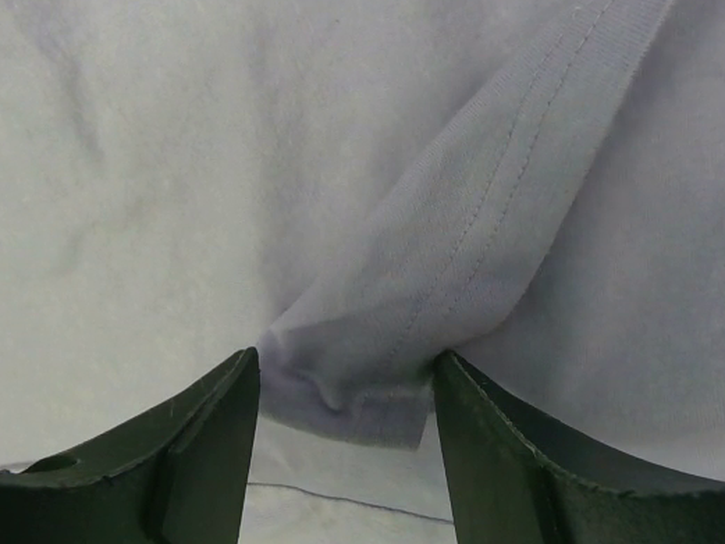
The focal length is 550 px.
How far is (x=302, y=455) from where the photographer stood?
0.606 feet

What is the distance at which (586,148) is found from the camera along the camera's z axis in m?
0.122

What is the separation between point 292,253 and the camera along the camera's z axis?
0.161 metres

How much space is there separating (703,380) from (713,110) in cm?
6.4

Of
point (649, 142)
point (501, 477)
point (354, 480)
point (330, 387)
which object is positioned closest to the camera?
point (501, 477)

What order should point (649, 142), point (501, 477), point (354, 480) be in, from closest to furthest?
point (501, 477)
point (649, 142)
point (354, 480)

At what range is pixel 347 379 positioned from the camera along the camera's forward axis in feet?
0.486

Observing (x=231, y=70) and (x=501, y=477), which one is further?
(x=231, y=70)

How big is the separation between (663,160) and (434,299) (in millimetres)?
60

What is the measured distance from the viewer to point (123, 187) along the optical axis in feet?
0.569

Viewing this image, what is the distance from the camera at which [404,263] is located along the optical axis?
136 millimetres

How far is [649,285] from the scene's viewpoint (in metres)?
0.132

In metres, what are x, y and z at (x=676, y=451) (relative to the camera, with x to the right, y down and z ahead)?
(0.083, 0.047, 0.143)

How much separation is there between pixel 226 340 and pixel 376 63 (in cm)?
9.8

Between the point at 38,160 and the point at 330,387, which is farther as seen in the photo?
the point at 38,160

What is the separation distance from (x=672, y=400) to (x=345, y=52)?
0.396 feet

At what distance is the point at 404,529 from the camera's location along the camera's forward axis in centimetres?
18.1

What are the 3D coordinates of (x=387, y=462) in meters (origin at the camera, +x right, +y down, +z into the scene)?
(0.008, 0.062, 0.174)

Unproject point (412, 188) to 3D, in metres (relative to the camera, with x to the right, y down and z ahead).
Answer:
(0.012, -0.020, 0.132)

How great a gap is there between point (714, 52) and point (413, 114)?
6.4 centimetres

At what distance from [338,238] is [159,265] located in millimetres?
65

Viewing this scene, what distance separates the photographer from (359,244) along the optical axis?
138mm
